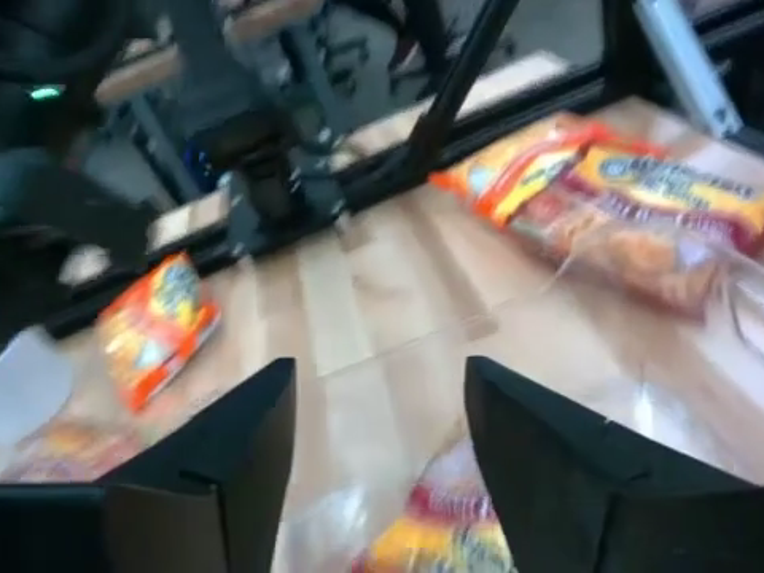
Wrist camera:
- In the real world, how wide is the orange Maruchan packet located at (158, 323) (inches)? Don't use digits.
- Four inches
